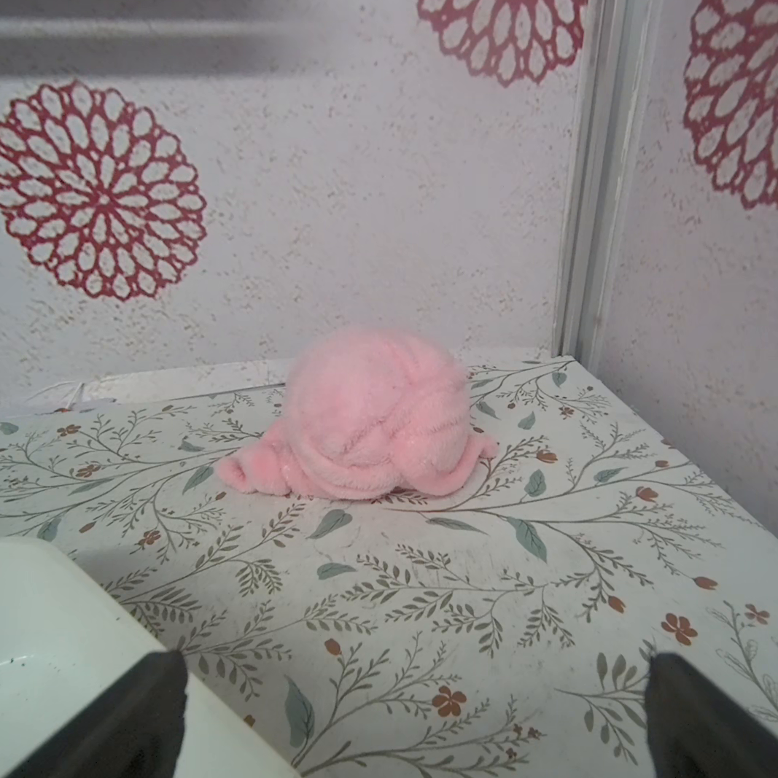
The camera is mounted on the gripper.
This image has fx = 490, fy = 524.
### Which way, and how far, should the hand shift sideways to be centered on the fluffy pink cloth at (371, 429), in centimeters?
Should be 2.7 centimetres left.

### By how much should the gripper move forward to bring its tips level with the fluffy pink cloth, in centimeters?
Something like 19.8 centimetres.

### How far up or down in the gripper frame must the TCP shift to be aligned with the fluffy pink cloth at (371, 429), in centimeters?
Shift 5.9 centimetres down.

